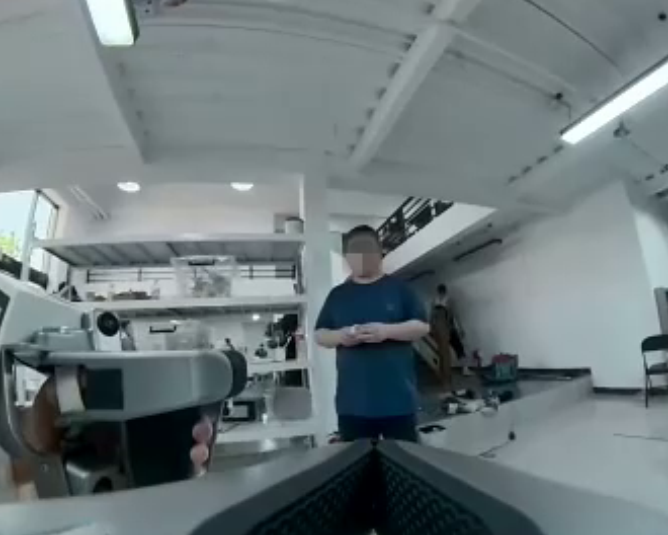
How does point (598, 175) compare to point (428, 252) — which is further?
point (428, 252)

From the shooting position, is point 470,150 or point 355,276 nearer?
point 355,276

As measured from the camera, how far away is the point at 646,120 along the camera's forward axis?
1.998m

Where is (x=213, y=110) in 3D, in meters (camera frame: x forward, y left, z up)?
(2.314, 0.981, 1.251)

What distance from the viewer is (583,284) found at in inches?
137.27

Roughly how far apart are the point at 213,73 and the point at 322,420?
8.438 ft

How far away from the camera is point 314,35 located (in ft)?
5.633

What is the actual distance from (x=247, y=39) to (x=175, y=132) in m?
1.169

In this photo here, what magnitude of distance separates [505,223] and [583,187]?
4.989 ft

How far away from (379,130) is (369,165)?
72.7 centimetres

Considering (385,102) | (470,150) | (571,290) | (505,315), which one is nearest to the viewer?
(385,102)

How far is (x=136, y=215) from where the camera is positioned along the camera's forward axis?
7517mm

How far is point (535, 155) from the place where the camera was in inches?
112.21

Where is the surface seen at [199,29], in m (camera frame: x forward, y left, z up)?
(1.597, 0.855, 1.443)

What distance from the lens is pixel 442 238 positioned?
5.044 m

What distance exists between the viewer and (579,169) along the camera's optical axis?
9.885ft

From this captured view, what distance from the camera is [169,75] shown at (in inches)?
75.35

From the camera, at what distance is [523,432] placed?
8.336 ft

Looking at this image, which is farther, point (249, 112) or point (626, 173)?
point (626, 173)

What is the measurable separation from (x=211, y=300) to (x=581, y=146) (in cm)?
372.5

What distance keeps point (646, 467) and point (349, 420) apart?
208.1 cm

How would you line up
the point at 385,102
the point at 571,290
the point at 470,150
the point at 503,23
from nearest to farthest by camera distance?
the point at 503,23
the point at 385,102
the point at 470,150
the point at 571,290

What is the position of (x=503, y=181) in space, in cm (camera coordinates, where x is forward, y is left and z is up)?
(344.7, -209.0, 112.6)
